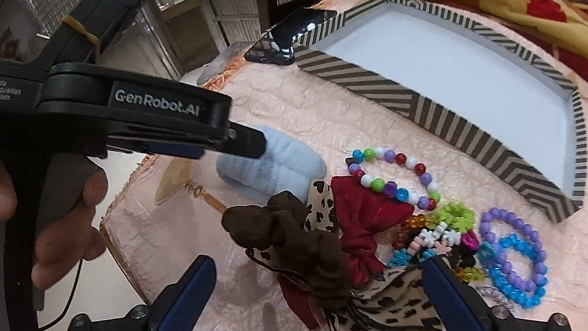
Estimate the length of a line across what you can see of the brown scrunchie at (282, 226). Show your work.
Physical size: about 6.3 cm
Edges: (247, 206), (349, 283)
Size in the image = sqrt((349 - 247)^2 + (283 - 206)^2) = 128 px
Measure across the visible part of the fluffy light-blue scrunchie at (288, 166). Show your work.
Physical size: about 5.8 cm
Edges: (248, 198), (292, 137)
Size in the image = sqrt((292 - 248)^2 + (198 - 137)^2) = 75 px
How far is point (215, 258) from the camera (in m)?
0.18
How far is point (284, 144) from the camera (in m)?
0.17
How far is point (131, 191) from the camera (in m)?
0.22
